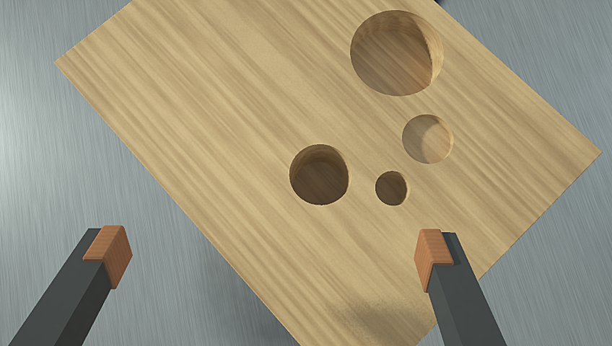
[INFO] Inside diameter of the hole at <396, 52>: 4.3 cm
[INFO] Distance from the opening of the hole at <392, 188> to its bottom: 1.7 cm
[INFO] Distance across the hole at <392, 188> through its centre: 1.5 cm
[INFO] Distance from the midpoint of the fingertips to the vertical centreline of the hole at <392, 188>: 5.3 cm
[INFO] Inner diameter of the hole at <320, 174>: 2.7 cm
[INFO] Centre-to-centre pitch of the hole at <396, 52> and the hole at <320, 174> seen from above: 6.7 cm
